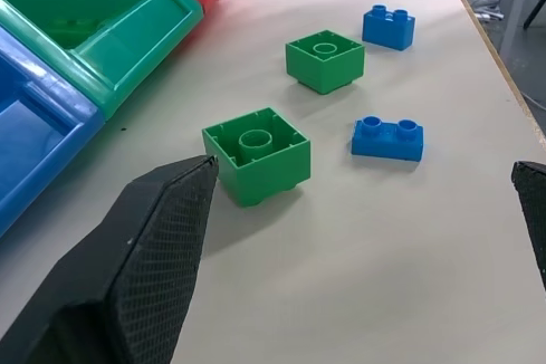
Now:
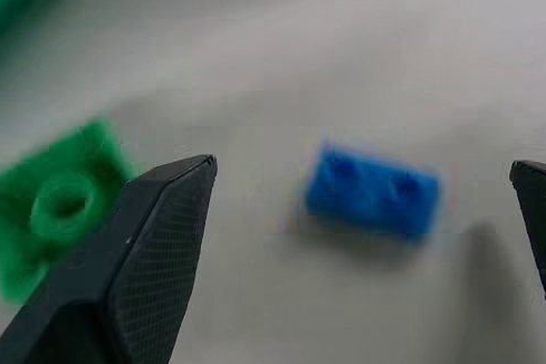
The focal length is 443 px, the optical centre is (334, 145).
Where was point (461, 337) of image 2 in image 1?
[477, 199]
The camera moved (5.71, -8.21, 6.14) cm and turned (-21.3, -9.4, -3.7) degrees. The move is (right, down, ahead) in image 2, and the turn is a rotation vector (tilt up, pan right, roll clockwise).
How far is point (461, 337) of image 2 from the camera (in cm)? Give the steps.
Same point in image 1: (477, 199)
Lens distortion: small
Without the rotation = (477, 199) rotated by (21.3, 9.4, 3.7) degrees = (569, 42)
Shift in y = 42 − 337 = -295 px
Pixels from centre = 42 − 145 = -103 px
Depth = (focal length × move down − pixels from centre × move ahead) / shift = (443 × (-8.21) − (-103) × 6.14) / (-295) = (-3637.03 − (-632.42)) / (-295) = -3004.61 / (-295) = 10.2 cm
